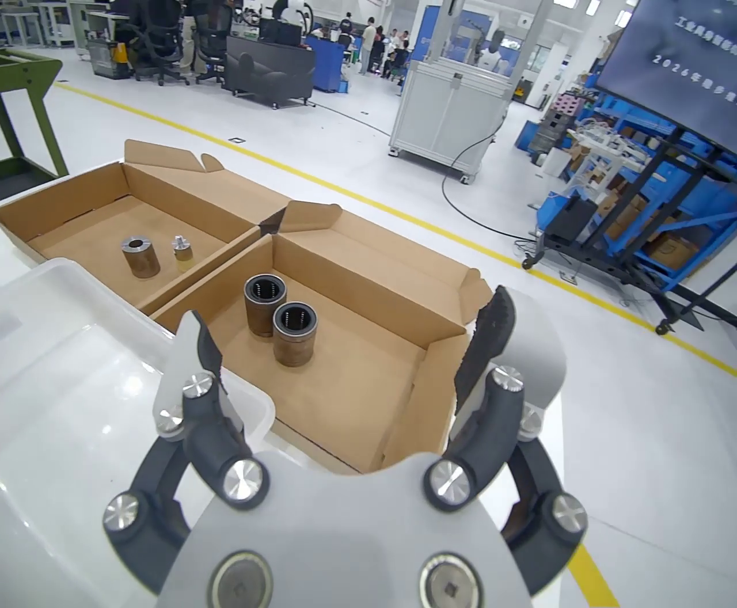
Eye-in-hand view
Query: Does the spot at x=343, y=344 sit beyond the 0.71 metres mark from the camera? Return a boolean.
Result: false
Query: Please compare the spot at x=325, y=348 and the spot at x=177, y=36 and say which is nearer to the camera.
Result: the spot at x=325, y=348
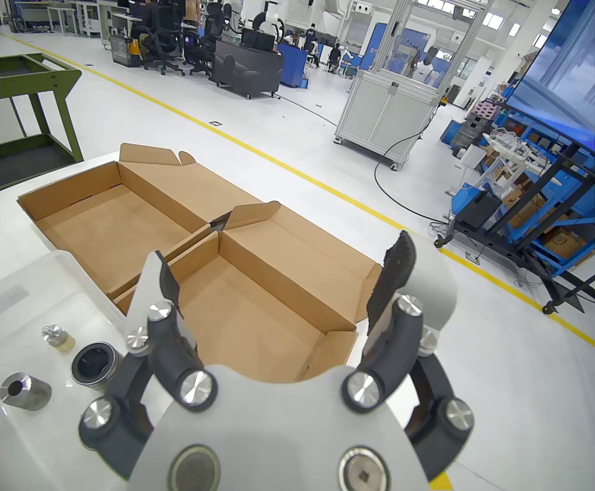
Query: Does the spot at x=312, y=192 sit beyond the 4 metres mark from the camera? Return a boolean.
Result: false
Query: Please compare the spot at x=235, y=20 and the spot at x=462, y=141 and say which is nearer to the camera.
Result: the spot at x=235, y=20
